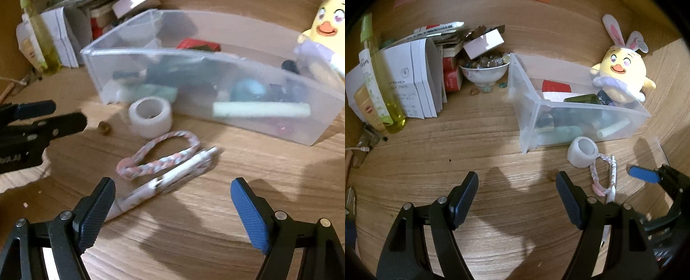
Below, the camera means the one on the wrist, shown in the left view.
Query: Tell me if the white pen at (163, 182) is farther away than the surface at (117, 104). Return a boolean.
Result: False
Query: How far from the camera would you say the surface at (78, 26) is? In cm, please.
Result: 23.1 centimeters.
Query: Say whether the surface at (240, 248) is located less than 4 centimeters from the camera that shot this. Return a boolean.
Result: False
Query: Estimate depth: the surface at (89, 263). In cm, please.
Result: 9.8 centimeters.
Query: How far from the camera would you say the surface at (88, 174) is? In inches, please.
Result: 5.8 inches.
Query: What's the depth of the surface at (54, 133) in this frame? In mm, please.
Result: 115 millimeters.
